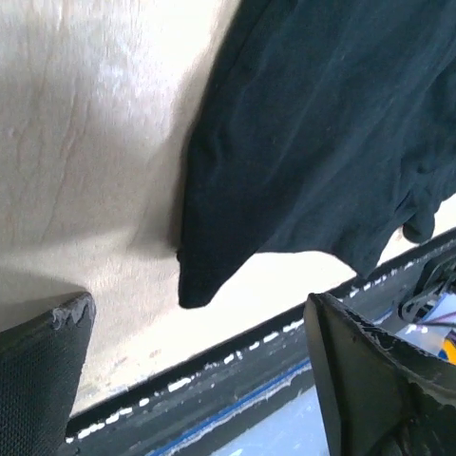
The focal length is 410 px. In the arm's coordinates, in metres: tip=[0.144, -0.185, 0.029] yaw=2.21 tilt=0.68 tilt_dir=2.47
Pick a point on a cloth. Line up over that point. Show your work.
Cloth: pixel (374, 97)
Spot straight below the gripper: (170, 263)
Gap right in the picture ~ 0.096 m
Gap up in the picture ~ 0.051 m
Picture right, in the arm's axes = (cos(yaw), sin(yaw)) = (cos(2.21), sin(2.21)) = (-0.597, 0.803)
Picture up, in the arm's axes = (-sin(yaw), cos(yaw)) = (-0.803, -0.597)
Move = gap right * picture right + gap up * picture up = 0.096 * (-0.597, 0.803) + 0.051 * (-0.803, -0.597) = (-0.098, 0.047) m
New position = tip + move = (0.144, -0.185) + (-0.098, 0.047) = (0.046, -0.138) m
Distance to move = sqrt((-0.098)**2 + 0.047**2) = 0.109 m
Lined up already (within 0.02 m)? 0.109 >= 0.02, so no
